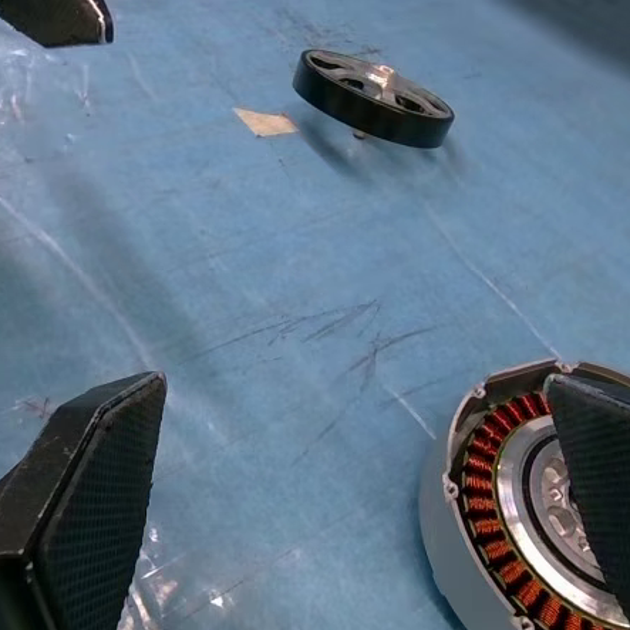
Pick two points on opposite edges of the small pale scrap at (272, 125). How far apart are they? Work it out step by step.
Physical size ≈ 2.9 cm
Edge pixels: (243, 121), (297, 129)
Size in pixels = √((297 - 243)² + (129 - 121)²) = 55 px
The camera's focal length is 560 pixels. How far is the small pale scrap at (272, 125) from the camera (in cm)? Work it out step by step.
Depth = focal length × physical size / size in pixels = 560 × 2.9 / 55 = 29.5 cm
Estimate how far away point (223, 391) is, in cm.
19.0
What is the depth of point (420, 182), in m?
0.286
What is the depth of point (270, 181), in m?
0.265
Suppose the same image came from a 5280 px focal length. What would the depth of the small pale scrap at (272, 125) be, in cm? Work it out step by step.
Depth = focal length × physical size / size in pixels = 5280 × 2.9 / 55 = 278.4 cm
